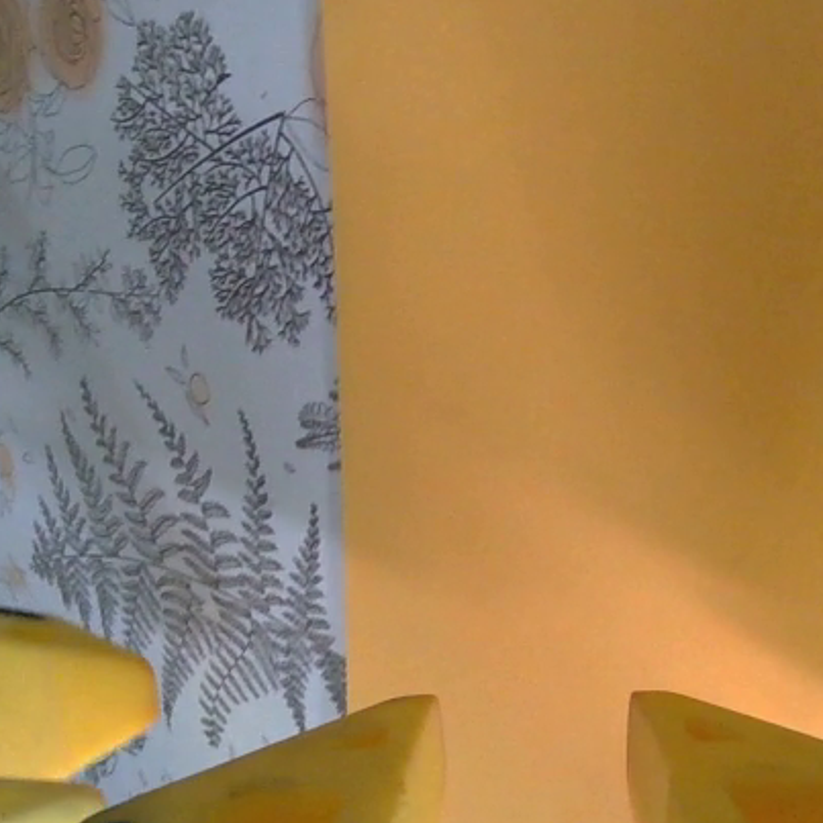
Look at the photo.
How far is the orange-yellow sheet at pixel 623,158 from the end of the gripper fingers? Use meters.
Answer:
Close to 0.076m.
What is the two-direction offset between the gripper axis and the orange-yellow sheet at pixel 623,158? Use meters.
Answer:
Go 0.013m right and 0.059m up.
